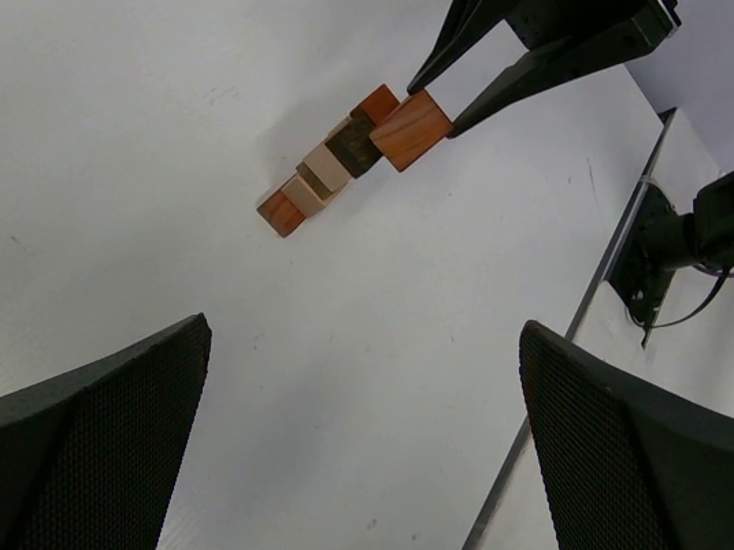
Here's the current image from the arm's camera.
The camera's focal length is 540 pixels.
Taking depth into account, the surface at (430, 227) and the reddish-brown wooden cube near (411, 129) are 18.6 cm apart.
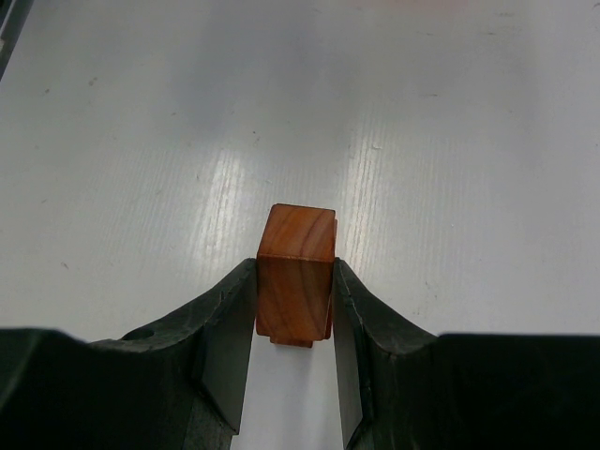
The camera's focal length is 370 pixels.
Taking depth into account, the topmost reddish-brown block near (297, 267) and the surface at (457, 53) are 28.6 cm apart.
